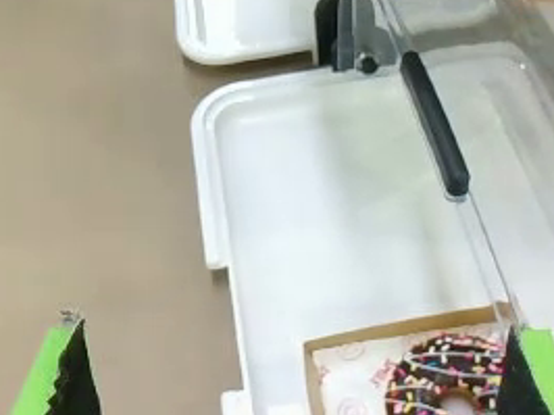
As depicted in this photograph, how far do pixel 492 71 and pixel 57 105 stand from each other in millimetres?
403

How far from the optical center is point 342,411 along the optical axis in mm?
478

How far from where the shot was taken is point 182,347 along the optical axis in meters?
0.53

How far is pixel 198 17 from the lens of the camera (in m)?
0.72

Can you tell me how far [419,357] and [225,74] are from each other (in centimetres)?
34.5

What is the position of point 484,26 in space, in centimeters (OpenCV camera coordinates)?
(19.5, -16.7, 67.4)

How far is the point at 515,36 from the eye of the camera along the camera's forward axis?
65.9cm

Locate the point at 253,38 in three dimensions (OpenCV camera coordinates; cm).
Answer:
(-2.3, -16.0, 70.5)

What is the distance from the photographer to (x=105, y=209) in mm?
611

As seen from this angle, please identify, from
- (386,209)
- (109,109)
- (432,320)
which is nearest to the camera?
(432,320)

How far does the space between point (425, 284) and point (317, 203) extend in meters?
0.11

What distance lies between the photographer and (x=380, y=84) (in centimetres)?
64.7

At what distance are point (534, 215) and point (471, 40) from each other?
0.19 m

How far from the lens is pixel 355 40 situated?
0.60 metres

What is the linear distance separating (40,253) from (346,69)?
0.972ft

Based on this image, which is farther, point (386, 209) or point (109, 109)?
point (109, 109)

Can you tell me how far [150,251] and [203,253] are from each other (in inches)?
1.65

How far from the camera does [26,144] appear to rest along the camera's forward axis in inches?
26.11

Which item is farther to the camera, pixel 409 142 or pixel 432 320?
pixel 409 142

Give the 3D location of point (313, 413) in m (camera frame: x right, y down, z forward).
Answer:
(0.024, 0.132, 0.471)

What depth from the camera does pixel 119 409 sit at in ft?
1.66

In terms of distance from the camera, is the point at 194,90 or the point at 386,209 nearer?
the point at 386,209

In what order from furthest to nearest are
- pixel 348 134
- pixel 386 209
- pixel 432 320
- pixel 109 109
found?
pixel 109 109 > pixel 348 134 > pixel 386 209 > pixel 432 320
